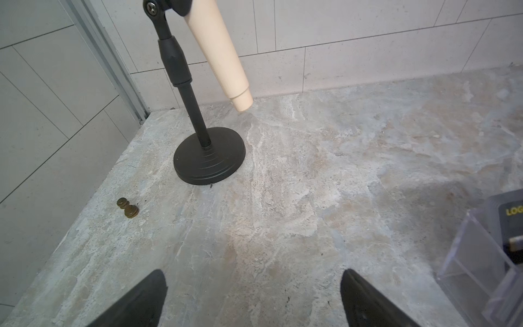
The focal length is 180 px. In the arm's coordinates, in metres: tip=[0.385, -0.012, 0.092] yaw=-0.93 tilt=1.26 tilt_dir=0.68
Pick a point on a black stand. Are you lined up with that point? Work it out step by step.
Black stand: at (209, 158)
Going straight down, the gripper lands at: (266, 310)
Offset right in the picture: about -0.073 m
Offset up in the picture: about 0.173 m
Picture right, in the arm's axes = (cos(yaw), sin(yaw)) = (cos(-0.93), sin(-0.93)) = (0.598, -0.802)
Picture up, in the arm's axes = (-sin(yaw), cos(yaw)) = (0.802, 0.598)
Move = offset right * picture right + offset up * picture up = -0.073 * (0.598, -0.802) + 0.173 * (0.802, 0.598) = (0.095, 0.162) m
New position = tip + move = (0.385, -0.012) + (0.095, 0.162) = (0.480, 0.150) m
Length of the move = sqrt(0.095^2 + 0.162^2) = 0.188 m
Lined up (within 0.02 m)? 0.188 >= 0.02, so no
